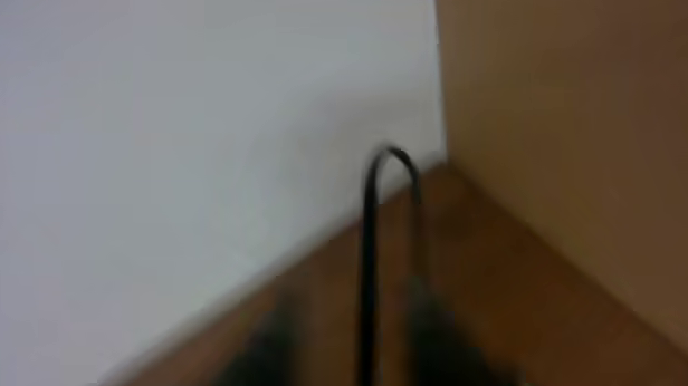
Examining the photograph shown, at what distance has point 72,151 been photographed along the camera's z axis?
25.2cm

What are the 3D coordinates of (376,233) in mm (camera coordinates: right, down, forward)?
(39, 48, 433)

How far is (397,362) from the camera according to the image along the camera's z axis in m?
0.34

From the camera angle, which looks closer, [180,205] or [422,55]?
[180,205]

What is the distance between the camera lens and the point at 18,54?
0.21 meters

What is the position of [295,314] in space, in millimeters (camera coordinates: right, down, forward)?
(-54, 134, 402)

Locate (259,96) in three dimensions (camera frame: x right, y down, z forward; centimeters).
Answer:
(-7.0, -8.1, 30.2)

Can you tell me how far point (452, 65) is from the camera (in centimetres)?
35.7

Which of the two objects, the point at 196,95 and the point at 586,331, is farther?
the point at 586,331

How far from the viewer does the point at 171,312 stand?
0.40 meters

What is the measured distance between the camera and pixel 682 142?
0.688 ft

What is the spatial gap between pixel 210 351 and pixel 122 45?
0.32m

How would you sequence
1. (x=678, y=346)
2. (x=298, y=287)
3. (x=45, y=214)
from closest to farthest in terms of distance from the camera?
1. (x=45, y=214)
2. (x=678, y=346)
3. (x=298, y=287)

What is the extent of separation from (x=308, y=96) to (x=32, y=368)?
0.37 meters

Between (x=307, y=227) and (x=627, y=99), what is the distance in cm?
32.1

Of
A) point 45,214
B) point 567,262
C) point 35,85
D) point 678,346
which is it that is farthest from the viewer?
point 567,262

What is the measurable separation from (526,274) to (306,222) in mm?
241

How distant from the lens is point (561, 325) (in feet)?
1.08

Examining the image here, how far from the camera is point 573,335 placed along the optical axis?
32.1 cm

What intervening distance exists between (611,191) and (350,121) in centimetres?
23.1

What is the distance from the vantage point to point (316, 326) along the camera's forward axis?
15.25 inches

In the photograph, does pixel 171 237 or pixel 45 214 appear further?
pixel 171 237
